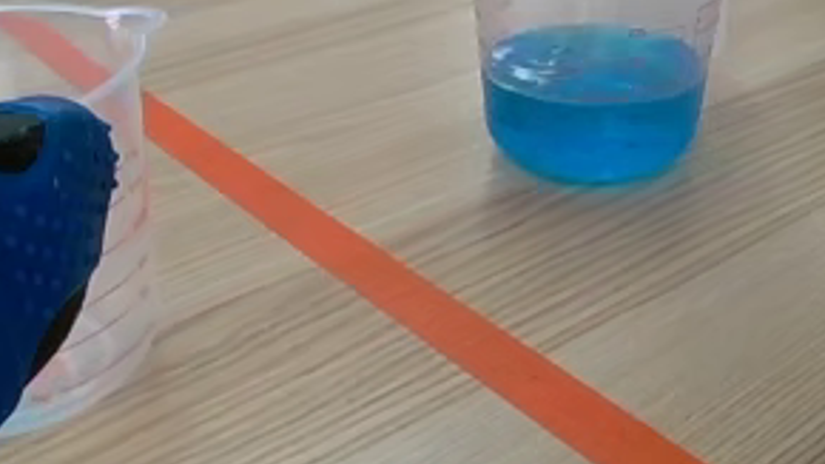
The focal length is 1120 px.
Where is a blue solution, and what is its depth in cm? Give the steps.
Pixel: (590, 103)
Edges: (487, 103), (701, 103)
Apparent size = 701 − 487 = 214 px
True size ≈ 7.3 cm
Distance from the camera = focal length × true size / apparent size = 1120 × 7.3 / 214 = 38.2 cm
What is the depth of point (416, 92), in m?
0.468
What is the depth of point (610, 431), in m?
0.275
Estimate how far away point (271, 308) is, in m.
0.325
